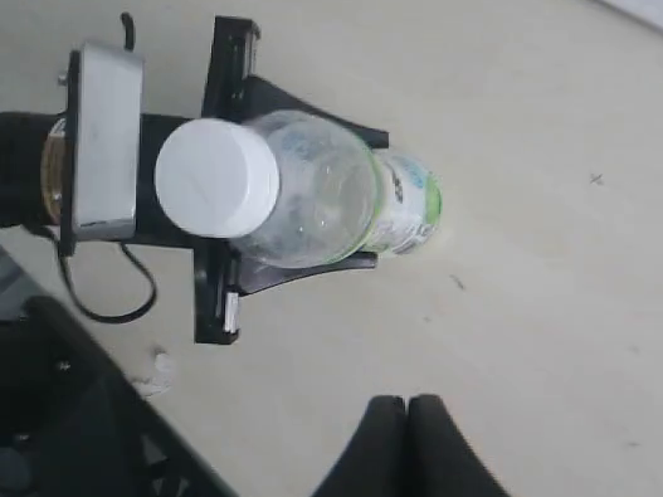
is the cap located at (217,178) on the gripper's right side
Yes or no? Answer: no
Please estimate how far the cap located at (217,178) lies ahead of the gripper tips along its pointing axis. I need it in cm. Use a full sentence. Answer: The fingertips would come level with the cap located at (217,178) after a forward move of 10.6 centimetres.
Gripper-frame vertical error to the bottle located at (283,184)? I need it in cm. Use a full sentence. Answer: The gripper's vertical error to the bottle located at (283,184), expressed in its own frame, is 2.3 centimetres up.
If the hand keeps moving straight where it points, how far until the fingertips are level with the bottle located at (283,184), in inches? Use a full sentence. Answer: Along the gripper's pointing direction, the bottle located at (283,184) lies ahead of the fingertips by 4.9 inches.
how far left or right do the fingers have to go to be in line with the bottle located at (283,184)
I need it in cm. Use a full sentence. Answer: Seen from the wrist camera, the bottle located at (283,184) is offset from the fingertips by 4.3 centimetres to the left.
